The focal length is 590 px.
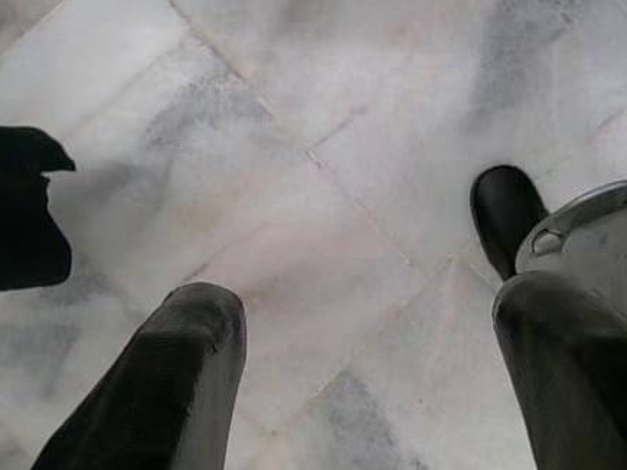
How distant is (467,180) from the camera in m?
0.613

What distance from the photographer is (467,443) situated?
2.101 ft

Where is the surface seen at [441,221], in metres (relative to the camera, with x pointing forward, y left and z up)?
(0.622, -0.138, 0.014)

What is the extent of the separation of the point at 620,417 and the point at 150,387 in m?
0.052

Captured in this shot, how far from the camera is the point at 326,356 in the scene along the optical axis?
0.662 meters

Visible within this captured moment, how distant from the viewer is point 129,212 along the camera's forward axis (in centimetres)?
69.1

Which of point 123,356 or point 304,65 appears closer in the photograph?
point 123,356

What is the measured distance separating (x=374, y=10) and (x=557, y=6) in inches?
7.10

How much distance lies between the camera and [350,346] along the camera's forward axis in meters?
0.656

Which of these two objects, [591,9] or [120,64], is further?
[120,64]

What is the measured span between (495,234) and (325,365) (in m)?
0.239

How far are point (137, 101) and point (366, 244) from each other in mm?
302

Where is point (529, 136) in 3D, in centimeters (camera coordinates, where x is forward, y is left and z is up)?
(59.7, -22.2, 10.0)

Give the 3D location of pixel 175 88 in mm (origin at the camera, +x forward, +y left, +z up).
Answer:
(664, 151, 160)

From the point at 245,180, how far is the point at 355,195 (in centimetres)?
12.3

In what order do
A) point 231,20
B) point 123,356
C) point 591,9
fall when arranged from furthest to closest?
point 231,20 > point 591,9 > point 123,356

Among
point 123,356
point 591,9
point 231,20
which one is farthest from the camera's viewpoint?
point 231,20

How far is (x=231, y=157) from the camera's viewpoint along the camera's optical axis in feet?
2.163

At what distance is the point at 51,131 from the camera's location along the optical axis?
69.9 centimetres

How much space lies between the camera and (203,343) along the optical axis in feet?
0.244

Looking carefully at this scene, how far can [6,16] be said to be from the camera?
695 mm

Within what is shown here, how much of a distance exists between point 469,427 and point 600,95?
0.376 meters

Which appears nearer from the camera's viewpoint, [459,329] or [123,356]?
[123,356]
